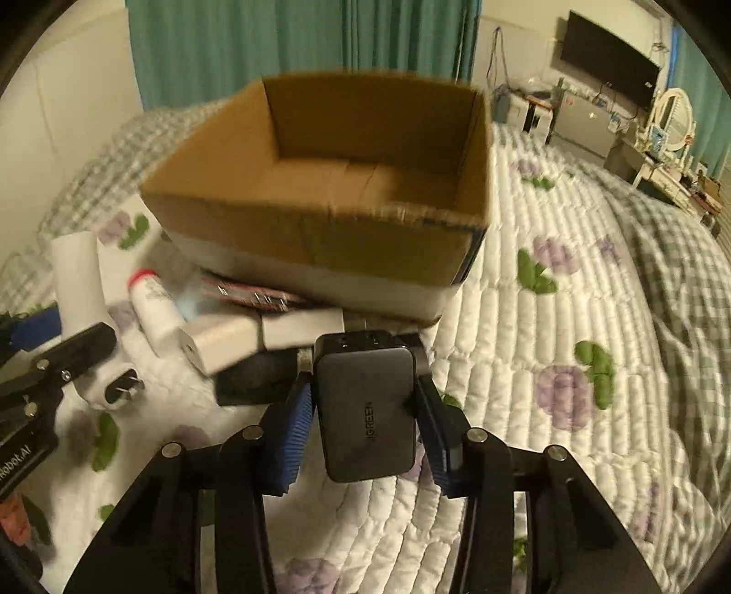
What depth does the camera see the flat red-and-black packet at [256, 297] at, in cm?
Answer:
16 centimeters.
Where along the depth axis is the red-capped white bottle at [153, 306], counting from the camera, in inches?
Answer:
7 inches.
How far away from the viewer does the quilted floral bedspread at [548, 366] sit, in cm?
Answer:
16 centimeters.
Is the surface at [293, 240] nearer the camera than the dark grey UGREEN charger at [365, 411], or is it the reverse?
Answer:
The dark grey UGREEN charger at [365, 411].
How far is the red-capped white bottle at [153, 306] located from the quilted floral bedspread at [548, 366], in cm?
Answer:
29 centimeters.
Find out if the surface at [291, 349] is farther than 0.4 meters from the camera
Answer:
No.
